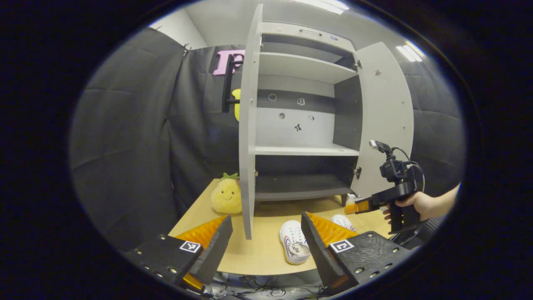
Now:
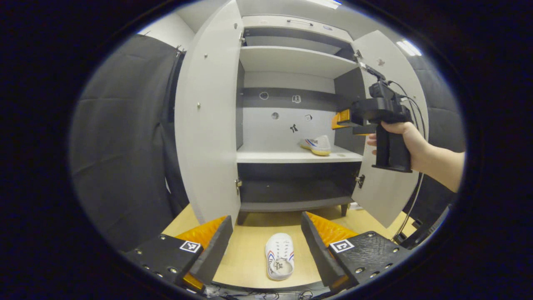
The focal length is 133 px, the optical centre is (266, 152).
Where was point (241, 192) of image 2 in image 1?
[256, 182]
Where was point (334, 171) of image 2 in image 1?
[333, 165]
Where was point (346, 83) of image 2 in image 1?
[345, 90]
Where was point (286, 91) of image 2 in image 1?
[292, 94]
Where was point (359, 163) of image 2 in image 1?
[356, 157]
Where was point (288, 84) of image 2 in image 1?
[294, 88]
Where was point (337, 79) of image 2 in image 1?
[336, 84]
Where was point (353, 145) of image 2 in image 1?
[350, 142]
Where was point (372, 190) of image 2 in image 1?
[368, 179]
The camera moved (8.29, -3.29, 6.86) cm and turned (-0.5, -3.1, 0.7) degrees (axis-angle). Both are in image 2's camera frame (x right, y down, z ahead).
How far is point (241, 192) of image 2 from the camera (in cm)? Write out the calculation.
Match in image 1: (256, 182)
Lens distortion: too large to triangulate
Depth ≈ 56.8 cm
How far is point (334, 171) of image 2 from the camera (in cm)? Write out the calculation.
Match in image 1: (333, 165)
Lens distortion: too large to triangulate
Depth ≈ 66.8 cm
